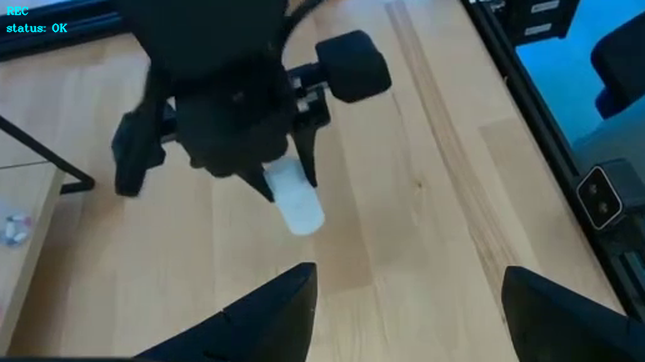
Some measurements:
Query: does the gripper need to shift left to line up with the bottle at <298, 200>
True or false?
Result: True
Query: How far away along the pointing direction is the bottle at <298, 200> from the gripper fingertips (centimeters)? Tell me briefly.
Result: About 22.1cm, forward only.
